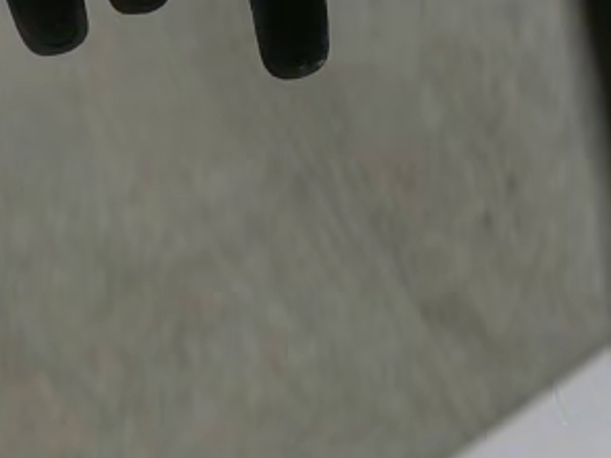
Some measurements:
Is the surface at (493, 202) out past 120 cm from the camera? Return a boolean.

false

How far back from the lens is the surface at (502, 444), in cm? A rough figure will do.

65 cm, roughly.

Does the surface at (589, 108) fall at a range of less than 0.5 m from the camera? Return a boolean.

false

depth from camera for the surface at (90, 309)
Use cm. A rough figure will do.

60 cm or so.

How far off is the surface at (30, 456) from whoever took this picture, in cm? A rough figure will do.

Depth: 59 cm.

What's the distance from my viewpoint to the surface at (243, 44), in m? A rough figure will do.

That's 0.64 m.

